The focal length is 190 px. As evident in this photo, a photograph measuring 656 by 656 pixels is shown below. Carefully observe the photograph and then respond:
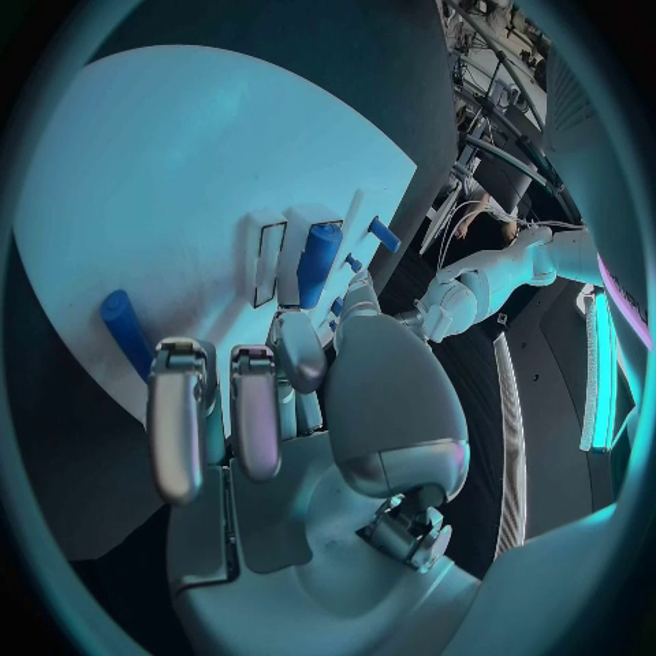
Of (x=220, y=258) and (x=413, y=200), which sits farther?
(x=413, y=200)

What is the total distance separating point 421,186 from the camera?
0.324 meters

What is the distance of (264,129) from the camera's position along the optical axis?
0.068 m

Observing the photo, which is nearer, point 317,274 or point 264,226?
point 264,226

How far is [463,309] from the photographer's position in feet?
0.955

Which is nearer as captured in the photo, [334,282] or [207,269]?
[207,269]

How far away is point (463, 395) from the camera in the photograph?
4.140ft

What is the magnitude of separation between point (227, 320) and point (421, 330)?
0.352 meters

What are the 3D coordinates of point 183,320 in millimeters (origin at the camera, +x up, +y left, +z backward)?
(3, 87, -96)

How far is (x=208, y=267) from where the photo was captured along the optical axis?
92mm

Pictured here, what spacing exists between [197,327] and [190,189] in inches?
2.91

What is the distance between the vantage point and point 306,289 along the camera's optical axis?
0.146 metres

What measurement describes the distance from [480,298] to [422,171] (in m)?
0.235

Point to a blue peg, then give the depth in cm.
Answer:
[319,261], 13.0 cm

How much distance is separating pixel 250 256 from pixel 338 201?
0.090 meters

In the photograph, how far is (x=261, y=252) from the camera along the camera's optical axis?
0.105m

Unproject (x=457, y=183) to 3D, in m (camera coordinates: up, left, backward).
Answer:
(0.993, -1.150, -1.162)

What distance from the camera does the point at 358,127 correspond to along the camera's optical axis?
0.110 meters
